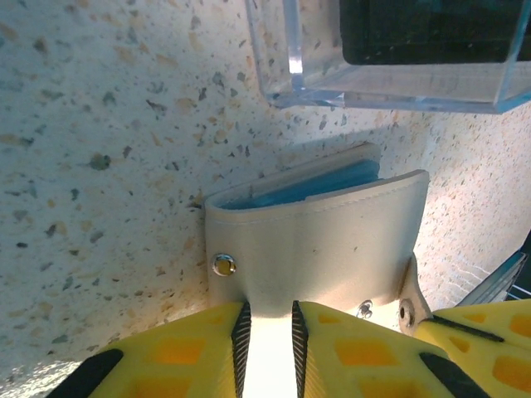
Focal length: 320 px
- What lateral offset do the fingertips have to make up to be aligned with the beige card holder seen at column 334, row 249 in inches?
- 0.8 inches to the right.
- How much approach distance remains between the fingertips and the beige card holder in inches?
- 0.5 inches.
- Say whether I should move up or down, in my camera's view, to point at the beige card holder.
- Up.
